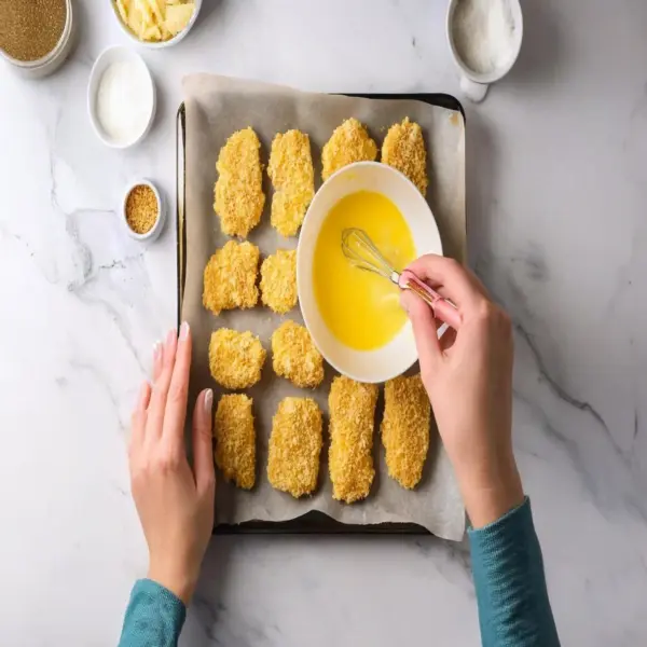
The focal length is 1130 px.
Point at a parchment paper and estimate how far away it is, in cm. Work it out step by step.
Location: (205, 236)
Endpoints: (279, 87), (347, 521)
Apparent size = √((347 - 279)² + (521 - 87)²) = 439 px
Real size ≈ 36.6 cm
Depth = focal length × real size / apparent size = 1130 × 36.6 / 439 = 94.2 cm
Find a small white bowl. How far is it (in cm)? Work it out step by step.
Location: (305, 257)
Endpoints: (353, 377), (370, 162)
Apparent size = √((370 - 353)² + (377 - 162)²) = 216 px
Real size ≈ 17.7 cm
Depth = focal length × real size / apparent size = 1130 × 17.7 / 216 = 92.6 cm
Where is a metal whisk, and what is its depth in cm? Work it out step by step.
Location: (402, 279)
Endpoints: (342, 235), (459, 321)
Apparent size = √((459 - 342)² + (321 - 235)²) = 145 px
Real size ≈ 12.1 cm
Depth = focal length × real size / apparent size = 1130 × 12.1 / 145 = 94.3 cm
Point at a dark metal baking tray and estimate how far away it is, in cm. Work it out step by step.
Location: (312, 517)
Endpoints: (182, 102), (312, 533)
Apparent size = √((312 - 182)² + (533 - 102)²) = 450 px
Real size ≈ 37.2 cm
Depth = focal length × real size / apparent size = 1130 × 37.2 / 450 = 93.4 cm
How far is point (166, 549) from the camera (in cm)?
90.4
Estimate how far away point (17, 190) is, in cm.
96.2
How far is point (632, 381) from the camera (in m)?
0.96
